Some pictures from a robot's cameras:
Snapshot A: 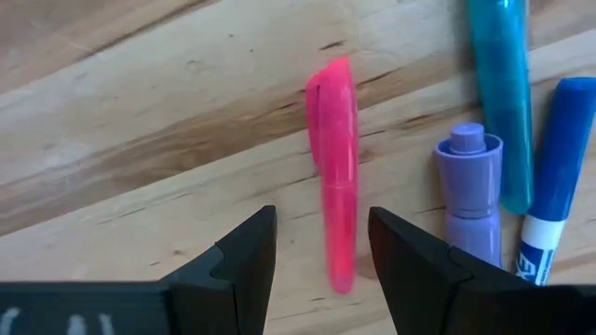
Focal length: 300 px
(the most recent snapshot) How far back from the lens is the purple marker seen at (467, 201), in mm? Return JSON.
{"result_mm": 97}

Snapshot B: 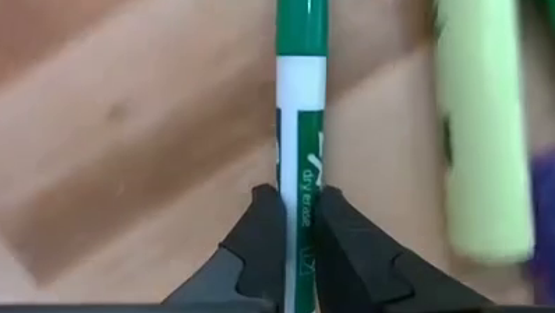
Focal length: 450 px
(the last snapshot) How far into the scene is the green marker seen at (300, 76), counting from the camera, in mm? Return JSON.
{"result_mm": 93}

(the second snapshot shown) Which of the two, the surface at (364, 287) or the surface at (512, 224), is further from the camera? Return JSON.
{"result": "surface at (512, 224)"}

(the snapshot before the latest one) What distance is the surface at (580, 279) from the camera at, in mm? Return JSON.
{"result_mm": 127}

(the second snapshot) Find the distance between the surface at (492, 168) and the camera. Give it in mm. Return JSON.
{"result_mm": 99}

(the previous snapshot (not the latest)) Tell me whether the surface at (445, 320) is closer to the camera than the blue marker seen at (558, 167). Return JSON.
{"result": true}

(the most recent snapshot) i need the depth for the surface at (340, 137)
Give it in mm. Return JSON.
{"result_mm": 101}

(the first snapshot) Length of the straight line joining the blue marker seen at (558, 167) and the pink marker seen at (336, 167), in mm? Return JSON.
{"result_mm": 72}

